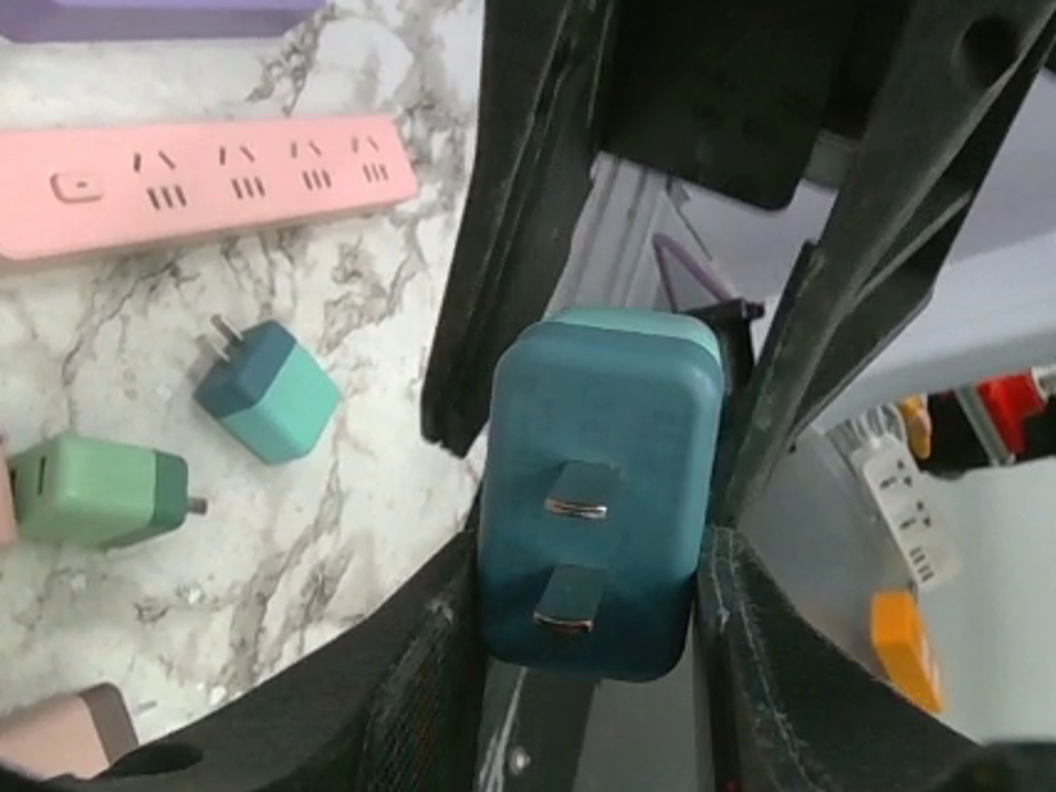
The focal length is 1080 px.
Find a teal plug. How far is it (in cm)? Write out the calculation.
Pixel: (265, 392)
Edge pixels: (223, 427), (298, 344)
Span in the image = √((298 − 223)² + (427 − 344)²) = 112 px
Real span ≈ 4.4 cm
Distance = focal length × real span ÷ span in the image = 1080 × 4.4 ÷ 112 = 42.4 cm
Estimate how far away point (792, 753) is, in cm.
7.3
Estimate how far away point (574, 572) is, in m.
0.127
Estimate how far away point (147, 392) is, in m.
0.407
